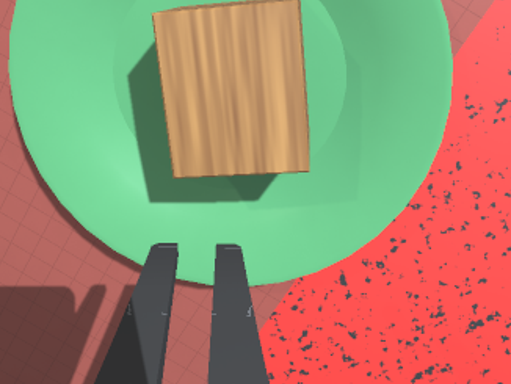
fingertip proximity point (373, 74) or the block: block
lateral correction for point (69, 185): left
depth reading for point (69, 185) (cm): 26
